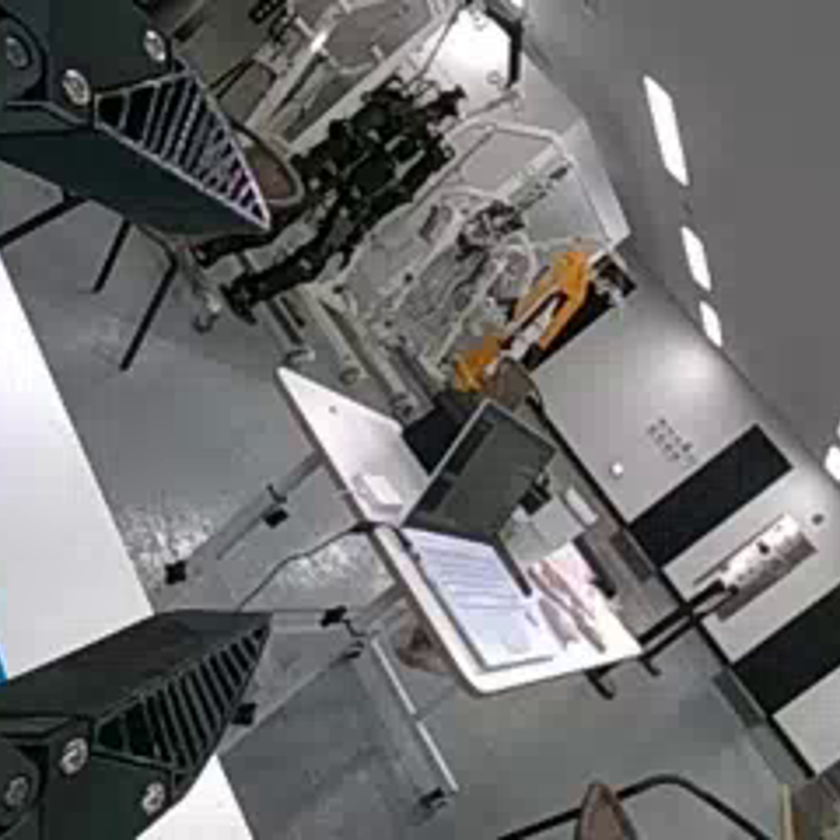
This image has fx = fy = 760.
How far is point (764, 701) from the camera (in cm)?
839.1
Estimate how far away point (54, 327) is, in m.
2.15
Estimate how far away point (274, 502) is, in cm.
123.6
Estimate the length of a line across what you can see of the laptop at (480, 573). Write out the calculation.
Actual size ~ 35.8 cm
Opposite edges: (478, 411), (482, 663)
Size in the image = sqrt((482 - 478)**2 + (663 - 411)**2) = 252 px
